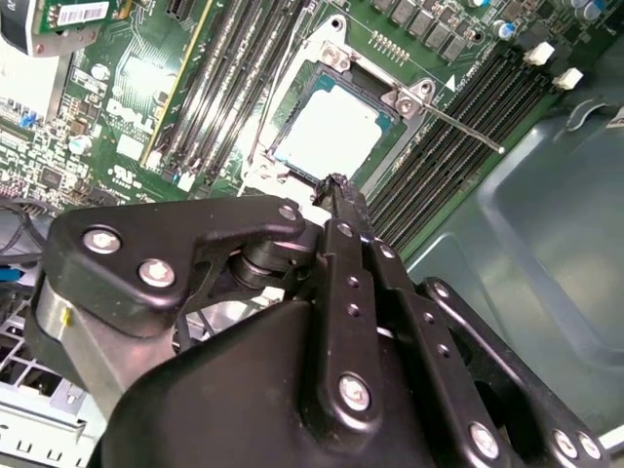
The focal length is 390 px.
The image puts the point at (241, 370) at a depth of 7 cm.
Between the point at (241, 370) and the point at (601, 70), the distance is 22 cm.
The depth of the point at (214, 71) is 20 cm.
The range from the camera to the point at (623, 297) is 13 cm.
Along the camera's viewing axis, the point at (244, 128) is 21 cm out.
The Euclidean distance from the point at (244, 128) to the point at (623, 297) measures 19 cm.
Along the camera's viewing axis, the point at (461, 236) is 23 cm out.
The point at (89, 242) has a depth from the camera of 7 cm.
